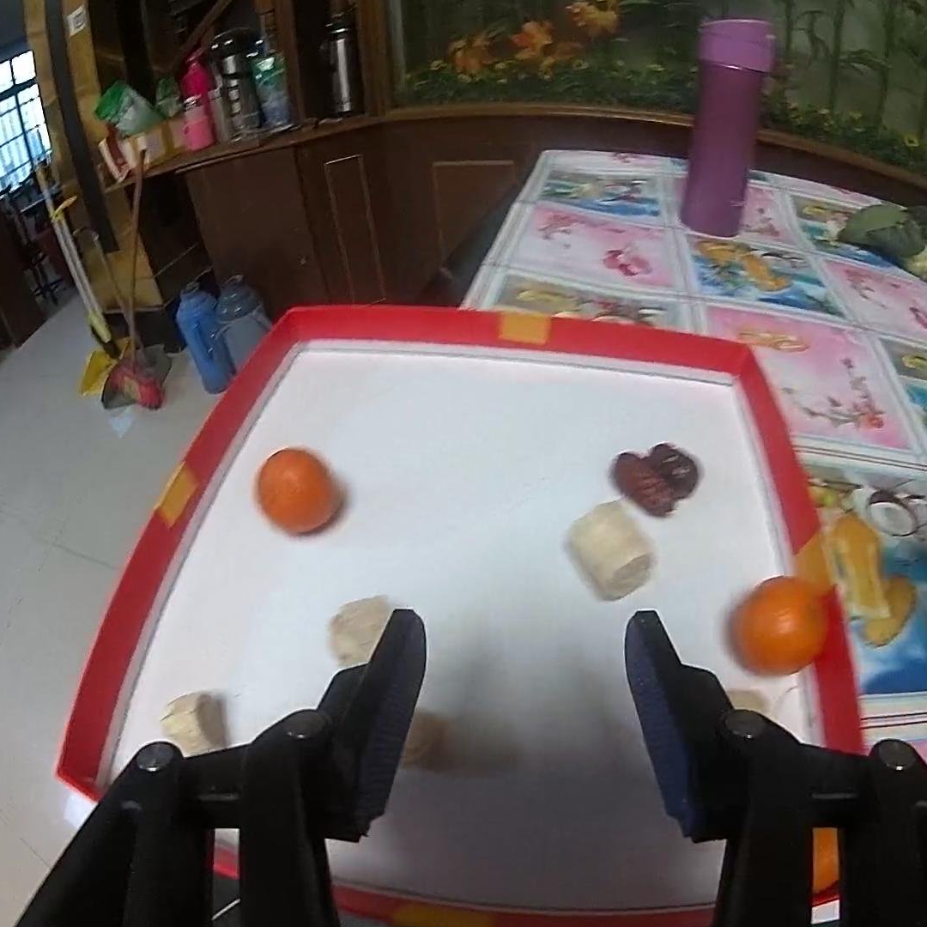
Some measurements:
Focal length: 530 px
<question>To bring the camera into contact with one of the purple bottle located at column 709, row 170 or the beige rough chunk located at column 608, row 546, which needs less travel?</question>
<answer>the beige rough chunk</answer>
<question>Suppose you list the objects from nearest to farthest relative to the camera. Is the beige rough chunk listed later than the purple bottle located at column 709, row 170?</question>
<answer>no</answer>
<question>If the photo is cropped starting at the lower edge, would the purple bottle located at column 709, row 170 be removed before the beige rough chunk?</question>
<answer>no</answer>
